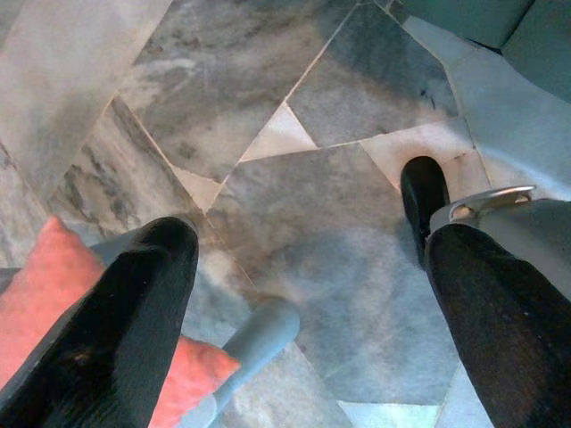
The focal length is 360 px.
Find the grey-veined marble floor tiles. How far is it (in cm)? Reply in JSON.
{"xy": [294, 178], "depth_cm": 66.7}
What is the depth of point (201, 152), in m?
0.714
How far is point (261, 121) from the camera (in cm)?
67.5
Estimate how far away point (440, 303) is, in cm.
9.8
